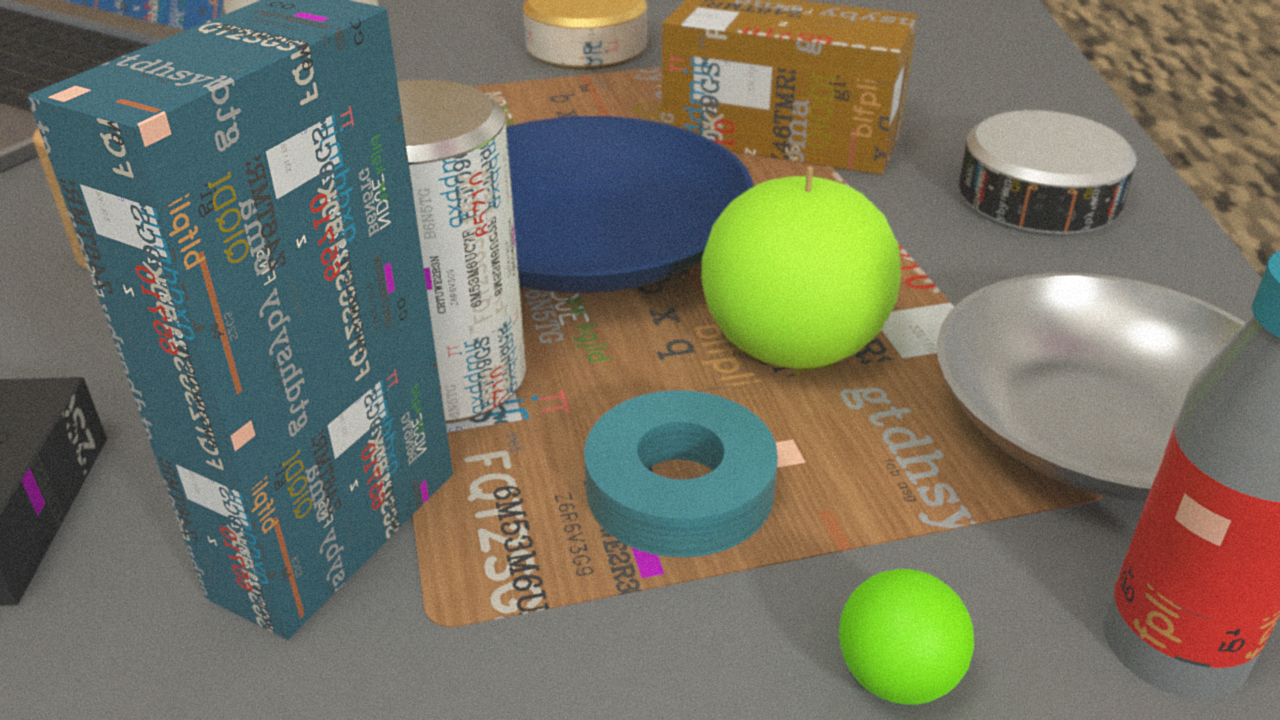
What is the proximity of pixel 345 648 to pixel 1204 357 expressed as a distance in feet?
1.16

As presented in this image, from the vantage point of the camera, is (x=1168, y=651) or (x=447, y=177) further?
(x=447, y=177)

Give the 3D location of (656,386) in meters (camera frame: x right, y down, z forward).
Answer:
(0.007, 0.011, 0.464)

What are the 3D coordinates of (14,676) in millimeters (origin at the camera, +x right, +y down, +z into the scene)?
(-197, 100, 347)

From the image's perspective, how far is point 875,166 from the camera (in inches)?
24.25

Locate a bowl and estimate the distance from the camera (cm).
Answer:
(1080, 372), 46.4 cm

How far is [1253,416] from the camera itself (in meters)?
0.28

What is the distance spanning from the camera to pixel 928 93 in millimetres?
712

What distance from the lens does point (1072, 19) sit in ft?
9.87

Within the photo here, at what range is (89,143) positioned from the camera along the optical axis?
0.26 metres

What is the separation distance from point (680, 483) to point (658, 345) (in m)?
0.11

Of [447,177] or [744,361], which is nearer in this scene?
[447,177]

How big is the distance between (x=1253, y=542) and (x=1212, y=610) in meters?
0.03

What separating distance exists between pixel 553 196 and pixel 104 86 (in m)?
0.33

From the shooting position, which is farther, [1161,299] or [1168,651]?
[1161,299]

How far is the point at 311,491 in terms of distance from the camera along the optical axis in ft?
1.13

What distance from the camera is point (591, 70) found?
2.447ft

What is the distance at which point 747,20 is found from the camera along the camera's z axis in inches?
24.13
